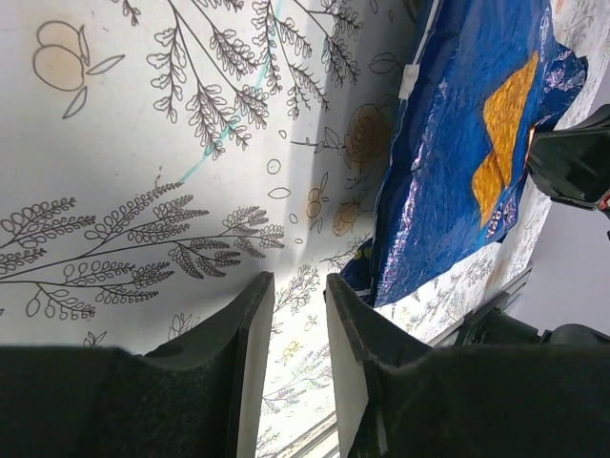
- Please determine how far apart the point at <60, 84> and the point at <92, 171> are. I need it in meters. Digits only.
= 0.020
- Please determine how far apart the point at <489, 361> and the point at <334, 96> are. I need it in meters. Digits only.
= 0.127
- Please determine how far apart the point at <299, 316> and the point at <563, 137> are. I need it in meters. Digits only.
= 0.296
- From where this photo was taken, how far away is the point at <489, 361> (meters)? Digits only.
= 0.034
